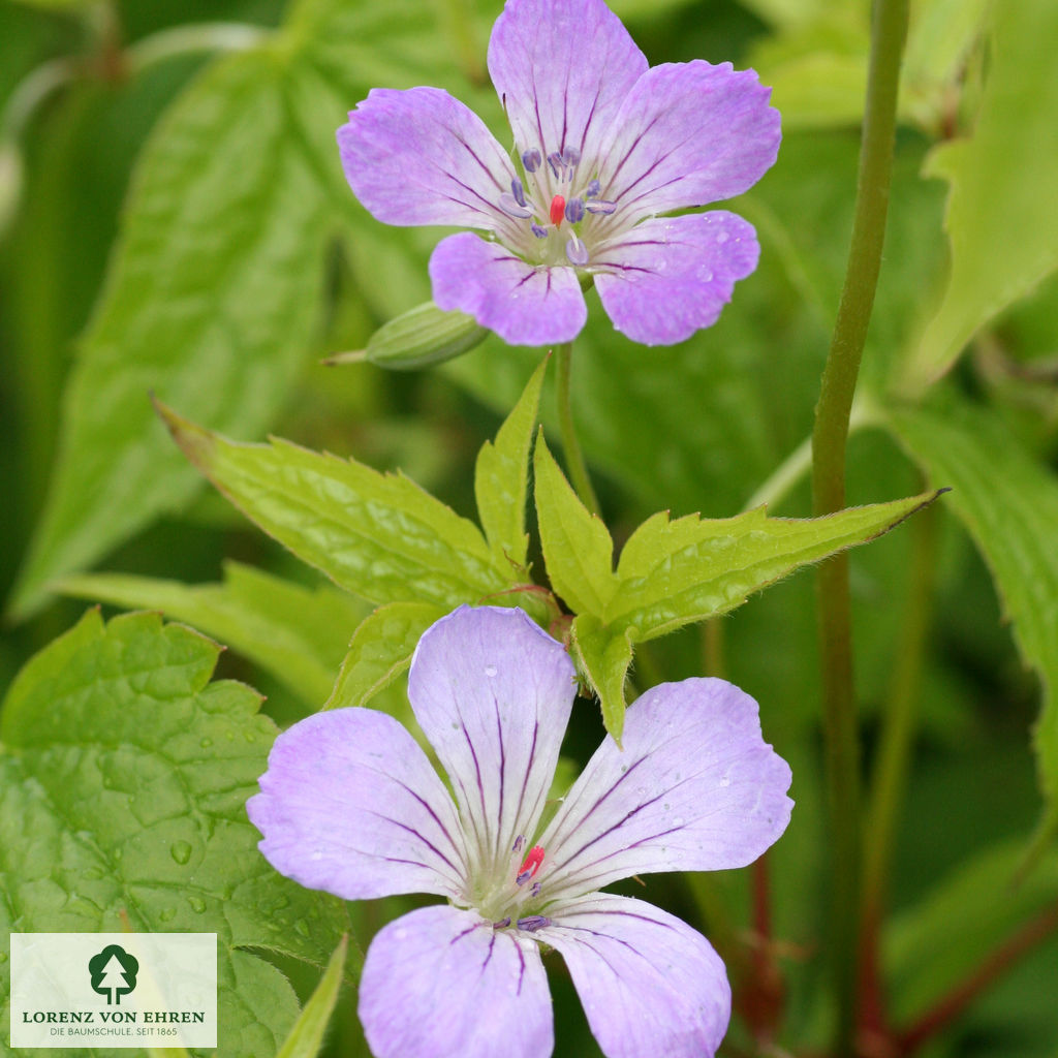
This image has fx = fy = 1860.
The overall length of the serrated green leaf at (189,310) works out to 5 centimetres.
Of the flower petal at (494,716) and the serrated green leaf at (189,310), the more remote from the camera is the serrated green leaf.
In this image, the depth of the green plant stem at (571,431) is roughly 11 centimetres.
